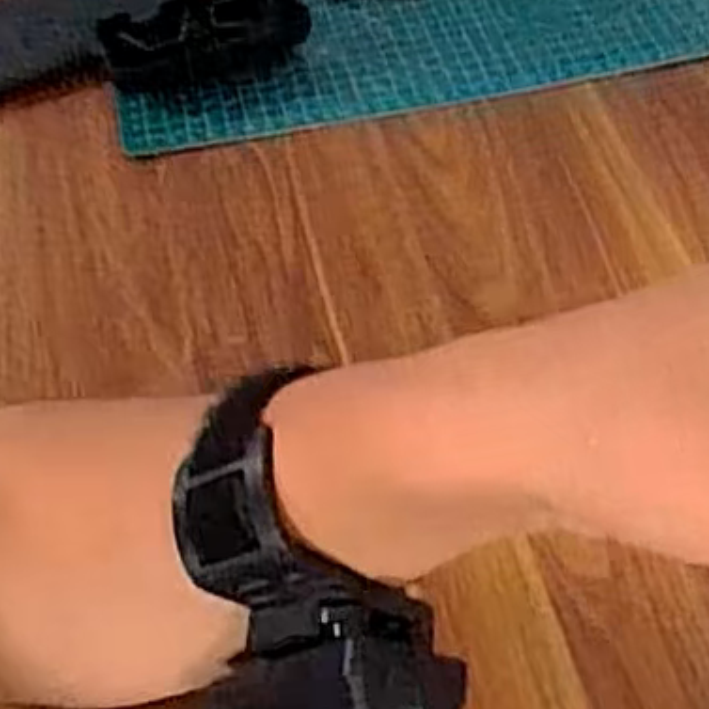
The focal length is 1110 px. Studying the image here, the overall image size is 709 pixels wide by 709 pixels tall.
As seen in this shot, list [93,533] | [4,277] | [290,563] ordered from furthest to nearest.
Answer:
[4,277]
[93,533]
[290,563]

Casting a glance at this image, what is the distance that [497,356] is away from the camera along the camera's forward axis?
0.741ft

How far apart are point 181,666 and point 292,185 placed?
0.28m

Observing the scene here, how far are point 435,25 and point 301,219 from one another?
15.8 cm

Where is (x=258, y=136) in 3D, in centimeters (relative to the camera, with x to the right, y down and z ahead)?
(-4.9, -11.2, 56.4)

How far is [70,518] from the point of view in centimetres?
31.1

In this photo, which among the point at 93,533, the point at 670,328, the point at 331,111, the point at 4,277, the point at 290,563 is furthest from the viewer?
the point at 331,111

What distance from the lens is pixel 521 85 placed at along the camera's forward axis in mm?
572

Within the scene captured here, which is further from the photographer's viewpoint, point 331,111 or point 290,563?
point 331,111

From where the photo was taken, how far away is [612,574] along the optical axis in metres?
0.41

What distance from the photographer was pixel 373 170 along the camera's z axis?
55.4cm

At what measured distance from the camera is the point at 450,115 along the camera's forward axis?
0.56 metres

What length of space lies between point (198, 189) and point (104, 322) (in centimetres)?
8.0

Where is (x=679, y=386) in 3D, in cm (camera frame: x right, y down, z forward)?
(5.6, 0.5, 18.8)

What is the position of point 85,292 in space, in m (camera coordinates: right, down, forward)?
(-0.120, -0.029, 0.509)

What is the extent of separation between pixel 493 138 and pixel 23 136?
0.24 m

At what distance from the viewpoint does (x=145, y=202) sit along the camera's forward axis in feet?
1.74

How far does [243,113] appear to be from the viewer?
0.57 meters

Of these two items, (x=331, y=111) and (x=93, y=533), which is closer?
(x=93, y=533)

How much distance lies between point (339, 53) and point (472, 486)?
41.8 cm

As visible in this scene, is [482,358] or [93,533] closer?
[482,358]

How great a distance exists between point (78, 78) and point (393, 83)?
0.17 m

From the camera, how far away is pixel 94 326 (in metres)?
0.51
